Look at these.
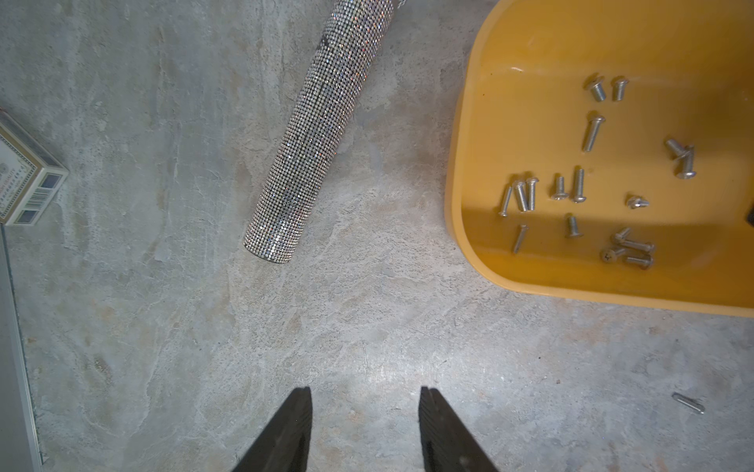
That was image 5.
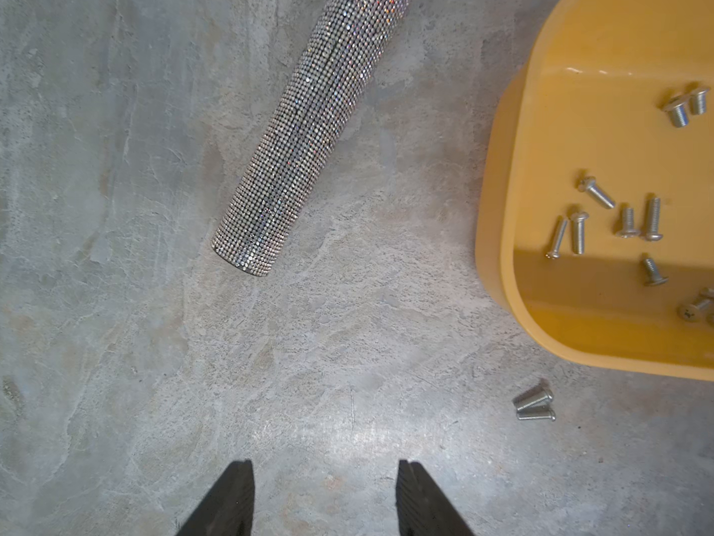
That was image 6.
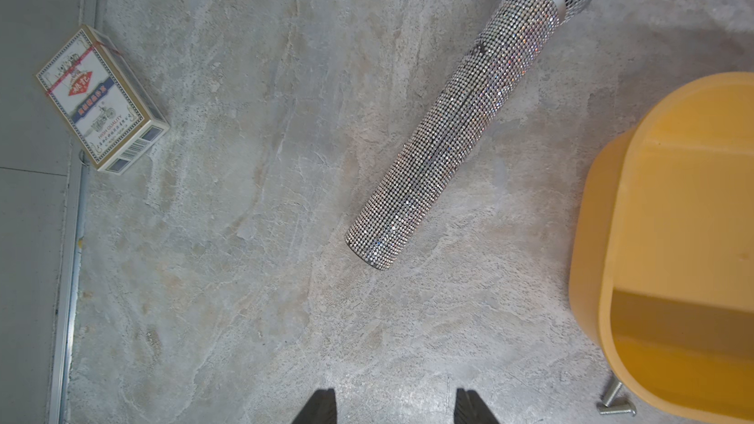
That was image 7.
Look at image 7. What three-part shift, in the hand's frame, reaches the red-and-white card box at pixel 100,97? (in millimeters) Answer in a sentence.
Shift 223 millimetres left, 66 millimetres up and 184 millimetres forward.
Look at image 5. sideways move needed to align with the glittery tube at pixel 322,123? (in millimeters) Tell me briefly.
About 31 millimetres left.
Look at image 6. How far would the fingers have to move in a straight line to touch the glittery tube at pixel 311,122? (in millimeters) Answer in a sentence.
It measures 151 millimetres.
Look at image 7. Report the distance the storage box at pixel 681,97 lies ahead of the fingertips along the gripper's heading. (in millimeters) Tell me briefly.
97 millimetres.
